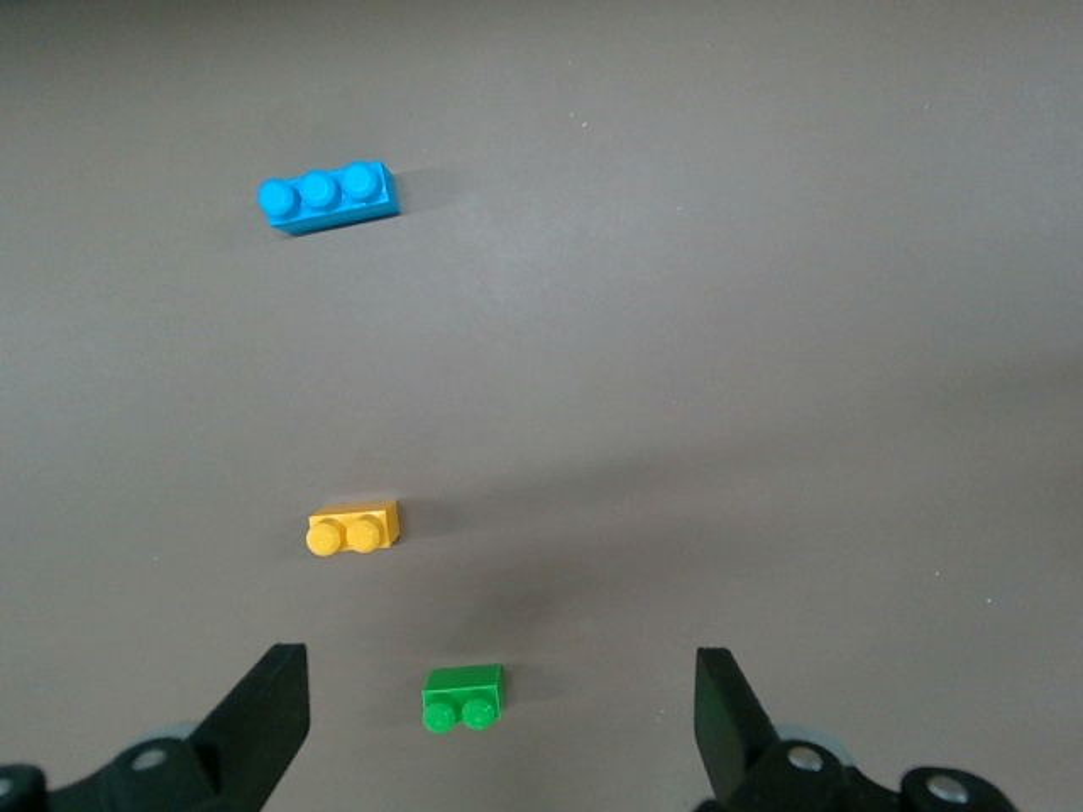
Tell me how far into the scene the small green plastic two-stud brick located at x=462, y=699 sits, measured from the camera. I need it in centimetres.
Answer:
52.9
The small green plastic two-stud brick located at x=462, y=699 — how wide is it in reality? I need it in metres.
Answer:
0.065
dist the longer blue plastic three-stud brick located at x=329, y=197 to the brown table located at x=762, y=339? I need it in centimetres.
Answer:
35.8
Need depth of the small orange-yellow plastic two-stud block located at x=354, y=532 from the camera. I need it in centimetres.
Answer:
50.8
